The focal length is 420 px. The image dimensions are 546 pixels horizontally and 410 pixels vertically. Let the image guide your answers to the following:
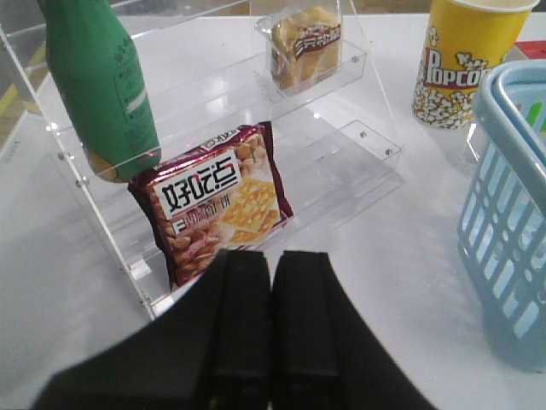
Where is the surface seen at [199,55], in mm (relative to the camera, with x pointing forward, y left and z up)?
(745, 132, 232)

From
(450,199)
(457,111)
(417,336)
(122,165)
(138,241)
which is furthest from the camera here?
(457,111)

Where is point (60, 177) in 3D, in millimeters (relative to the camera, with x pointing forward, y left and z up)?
(535, 270, 11)

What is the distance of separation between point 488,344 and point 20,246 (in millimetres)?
483

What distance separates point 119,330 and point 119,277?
0.192 feet

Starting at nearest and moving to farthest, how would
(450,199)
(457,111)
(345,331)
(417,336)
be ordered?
(345,331), (417,336), (450,199), (457,111)

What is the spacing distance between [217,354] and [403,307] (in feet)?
1.222

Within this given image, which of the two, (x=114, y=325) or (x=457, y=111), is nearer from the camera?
(x=114, y=325)

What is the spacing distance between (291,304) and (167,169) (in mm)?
292

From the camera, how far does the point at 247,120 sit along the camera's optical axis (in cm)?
41.2

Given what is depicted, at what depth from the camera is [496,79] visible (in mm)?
349

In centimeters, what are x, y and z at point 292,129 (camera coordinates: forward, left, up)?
(60.3, -2.7, 8.2)

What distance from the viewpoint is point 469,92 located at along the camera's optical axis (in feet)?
1.791

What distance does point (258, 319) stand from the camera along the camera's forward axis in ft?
0.280

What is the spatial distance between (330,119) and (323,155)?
8.3cm

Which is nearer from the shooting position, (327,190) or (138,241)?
(138,241)

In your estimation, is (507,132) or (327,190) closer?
(507,132)

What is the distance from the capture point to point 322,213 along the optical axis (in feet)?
1.620

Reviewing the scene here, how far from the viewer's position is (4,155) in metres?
0.558

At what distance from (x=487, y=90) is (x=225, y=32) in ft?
1.884

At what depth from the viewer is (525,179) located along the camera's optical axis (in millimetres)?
287

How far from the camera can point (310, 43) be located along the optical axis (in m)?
0.431

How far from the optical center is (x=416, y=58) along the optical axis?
0.735m
